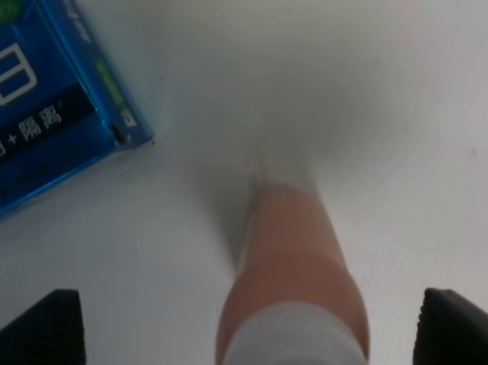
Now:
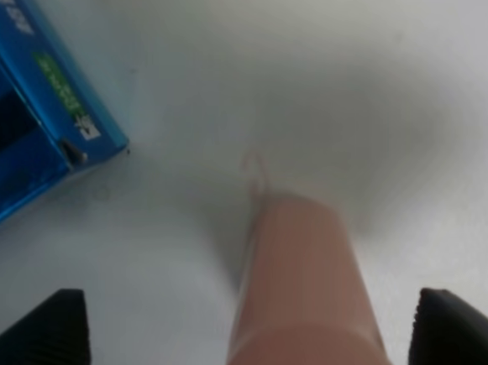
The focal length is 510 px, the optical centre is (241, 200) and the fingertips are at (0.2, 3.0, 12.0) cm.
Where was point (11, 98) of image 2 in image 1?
[76, 88]
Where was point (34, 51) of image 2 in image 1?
[92, 56]
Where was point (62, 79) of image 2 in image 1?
[111, 79]
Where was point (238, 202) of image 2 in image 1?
[239, 190]
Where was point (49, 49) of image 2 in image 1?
[101, 55]
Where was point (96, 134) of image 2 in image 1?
[133, 123]
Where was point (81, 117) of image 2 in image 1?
[124, 109]
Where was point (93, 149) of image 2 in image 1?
[133, 134]
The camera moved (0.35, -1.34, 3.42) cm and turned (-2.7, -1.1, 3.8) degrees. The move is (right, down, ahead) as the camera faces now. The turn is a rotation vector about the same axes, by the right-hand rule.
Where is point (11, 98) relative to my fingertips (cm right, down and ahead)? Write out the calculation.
In image 1: (76, 88)
Lens distortion: small
Corrected for the turn = (76, 88) rotated by (2.7, 1.1, -3.8) degrees = (77, 74)
Parallax in x = 77 − 11 = 66 px
Pixels from centre = 77 − 241 = -164 px
Depth = (focal length × move right − pixels from centre × move ahead) / parallax = (510 × 0.35 − (-164) × 3.42) / 66 = (178.5 − (-560.88)) / 66 = 739.38 / 66 = 11.2 cm
Right of the camera = (x − centre x) × depth / focal length = (11 − 241) × 11.2 / 510 = -5.1 cm
Down from the camera = (y − centre y) × depth / focal length = (98 − 200) × 11.2 / 510 = -2.2 cm
Offset = (right, down, depth) − fingertips = (-5.1, -2.2, 11.2) − (0.2, 3.0, 12.0) = (-5.3, -5.2, -0.8) cm
Between the fingers? no
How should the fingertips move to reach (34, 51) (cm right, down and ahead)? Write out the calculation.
In image 1: (92, 56)
Lens distortion: small
Corrected for the turn = (92, 56) rotated by (2.7, 1.1, -3.8) degrees = (90, 41)
Parallax in x = 90 − 34 = 56 px
Pixels from centre = 90 − 241 = -151 px
Depth = (focal length × move right − pixels from centre × move ahead) / parallax = (510 × 0.35 − (-151) × 3.42) / 56 = (178.5 − (-516.42)) / 56 = 694.92 / 56 = 12.4 cm
Right of the camera = (x − centre x) × depth / focal length = (34 − 241) × 12.4 / 510 = -5.0 cm
Down from the camera = (y − centre y) × depth / focal length = (51 − 200) × 12.4 / 510 = -3.6 cm
Offset = (right, down, depth) − fingertips = (-5.0, -3.6, 12.4) − (0.2, 3.0, 12.0) = (-5.2, -6.6, 0.4) cm
Between the fingers? no
